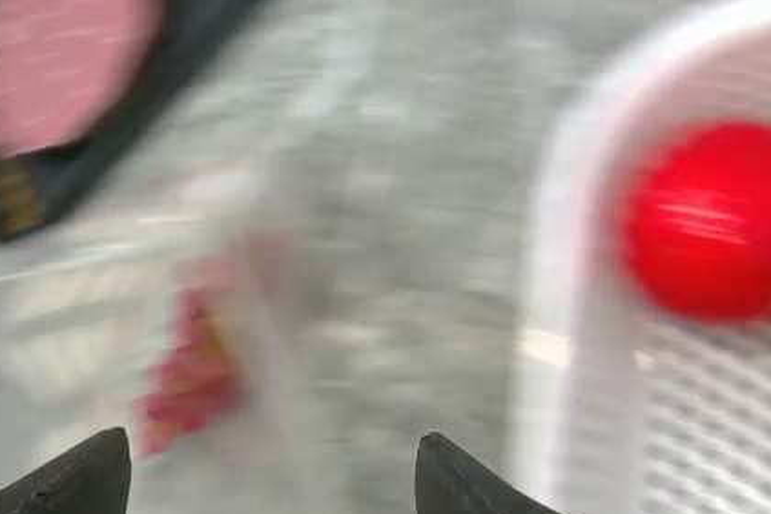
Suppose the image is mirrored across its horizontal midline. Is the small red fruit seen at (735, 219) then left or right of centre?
right
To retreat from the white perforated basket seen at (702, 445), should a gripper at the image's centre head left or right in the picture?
left
